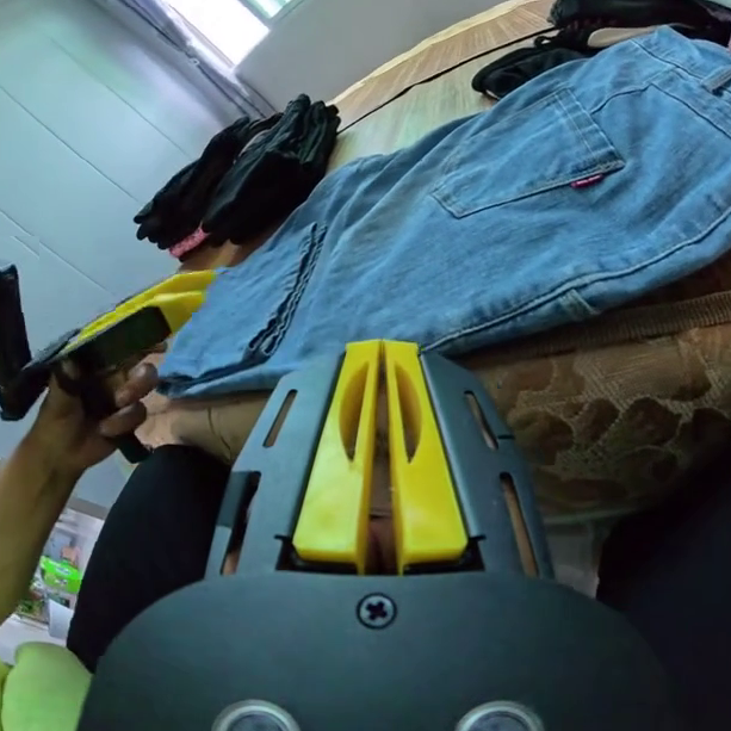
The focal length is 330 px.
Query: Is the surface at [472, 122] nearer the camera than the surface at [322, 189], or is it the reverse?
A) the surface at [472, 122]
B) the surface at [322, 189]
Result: A
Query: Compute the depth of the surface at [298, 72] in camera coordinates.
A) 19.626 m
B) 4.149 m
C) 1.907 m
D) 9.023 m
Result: C
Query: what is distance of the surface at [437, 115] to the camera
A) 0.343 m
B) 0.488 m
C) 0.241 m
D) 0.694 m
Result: B
